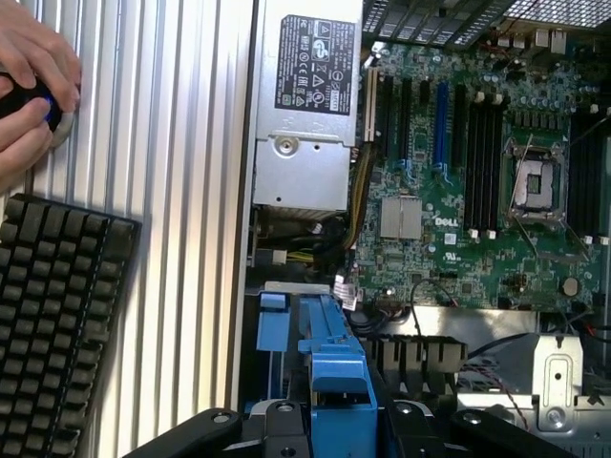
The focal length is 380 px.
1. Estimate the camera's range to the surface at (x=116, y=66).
Roughly 39.7 cm
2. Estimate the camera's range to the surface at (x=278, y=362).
Roughly 27.6 cm
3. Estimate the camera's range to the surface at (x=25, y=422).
Roughly 34.6 cm
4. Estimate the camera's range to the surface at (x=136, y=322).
Roughly 39.6 cm
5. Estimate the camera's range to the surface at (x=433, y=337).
Roughly 34.8 cm
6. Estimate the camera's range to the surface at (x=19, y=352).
Roughly 34.7 cm
